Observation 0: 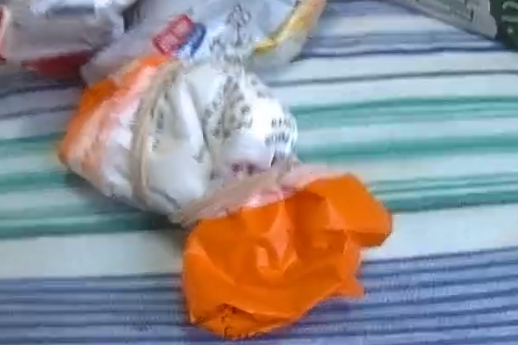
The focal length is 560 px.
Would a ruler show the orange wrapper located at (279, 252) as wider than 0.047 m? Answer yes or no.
No
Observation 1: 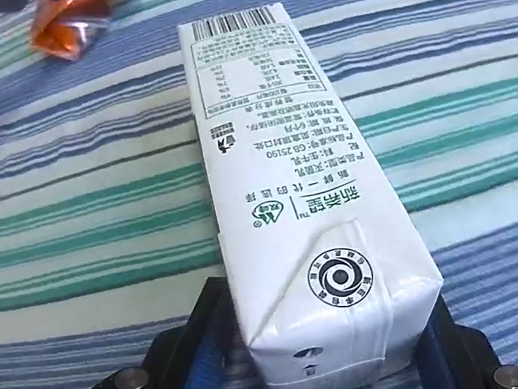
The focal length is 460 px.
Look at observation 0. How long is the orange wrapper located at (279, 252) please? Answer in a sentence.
It measures roughly 0.052 m.
